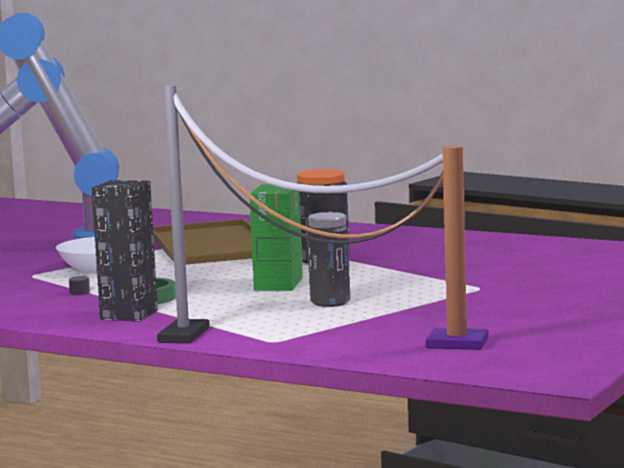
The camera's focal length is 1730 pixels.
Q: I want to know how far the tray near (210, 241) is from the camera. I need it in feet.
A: Approximately 10.4 ft
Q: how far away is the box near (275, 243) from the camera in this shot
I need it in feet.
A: Approximately 9.1 ft
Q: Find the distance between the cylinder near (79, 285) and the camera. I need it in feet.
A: Approximately 9.2 ft
